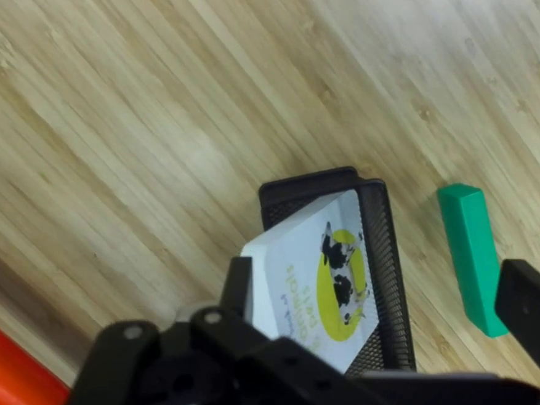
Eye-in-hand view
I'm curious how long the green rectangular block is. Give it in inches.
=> 3.7 in
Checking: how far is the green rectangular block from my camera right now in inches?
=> 9.8 in
